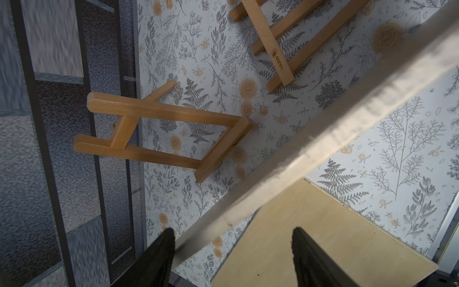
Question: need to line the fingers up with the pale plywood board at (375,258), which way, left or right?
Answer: right

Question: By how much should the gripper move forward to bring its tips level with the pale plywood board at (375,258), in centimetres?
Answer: 12.5

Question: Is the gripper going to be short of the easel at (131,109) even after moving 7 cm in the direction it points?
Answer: yes

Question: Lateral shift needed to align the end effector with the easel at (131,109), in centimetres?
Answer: 12.7 to the left

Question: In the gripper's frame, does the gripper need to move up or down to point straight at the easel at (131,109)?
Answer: up

